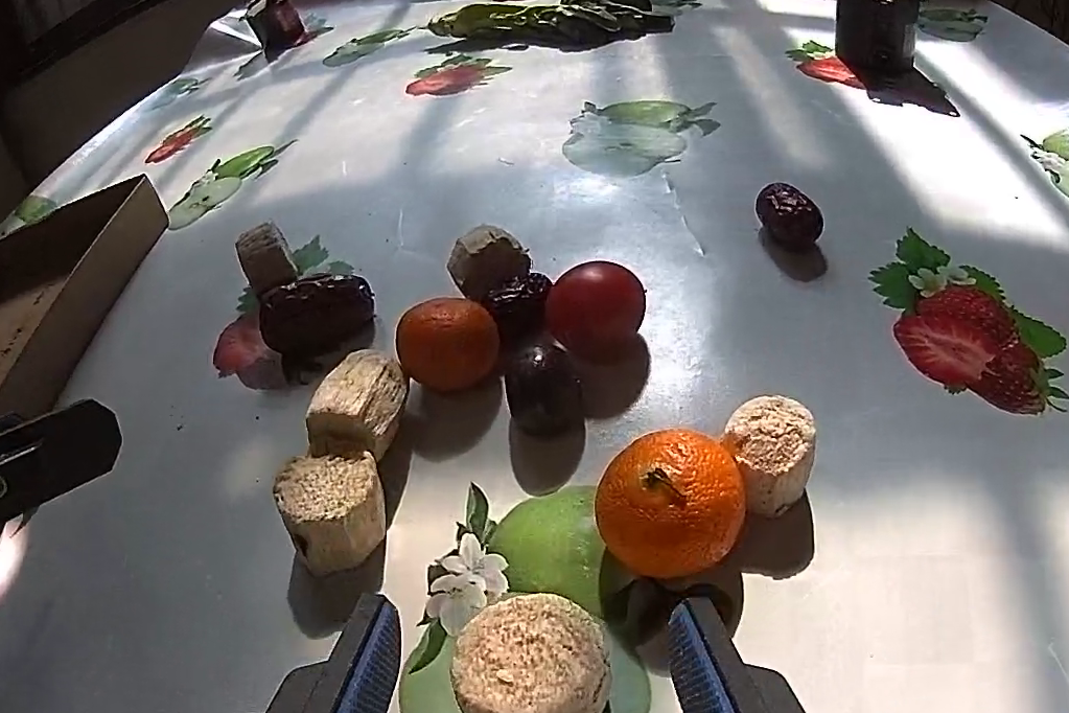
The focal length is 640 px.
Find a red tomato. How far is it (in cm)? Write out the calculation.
Pixel: (595, 309)
Opposite edges: (584, 360), (605, 260)
Span in pixels = sqrt((605 - 584)^2 + (360 - 260)^2) = 102 px
Actual span ≈ 3.2 cm
Distance from the camera = focal length * actual span / span in pixels = 640 * 3.2 / 102 = 20.1 cm
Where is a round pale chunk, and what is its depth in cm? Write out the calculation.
Pixel: (530, 686)
Opposite edges: (450, 681), (611, 669)
Span in pixels = sqrt((611 - 450)^2 + (681 - 669)^2) = 161 px
Actual span ≈ 3.1 cm
Distance from the camera = focal length * actual span / span in pixels = 640 * 3.1 / 161 = 12.3 cm
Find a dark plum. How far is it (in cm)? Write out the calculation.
Pixel: (543, 377)
Opposite edges: (530, 339), (554, 437)
Span in pixels = sqrt((554 - 530)^2 + (437 - 339)^2) = 101 px
Actual span ≈ 2.9 cm
Distance from the camera = focal length * actual span / span in pixels = 640 * 2.9 / 101 = 18.4 cm
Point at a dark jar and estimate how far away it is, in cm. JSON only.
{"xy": [275, 13], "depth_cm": 55.9}
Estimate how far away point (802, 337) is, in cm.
19.2
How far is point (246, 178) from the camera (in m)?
0.350
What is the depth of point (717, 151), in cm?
27.0
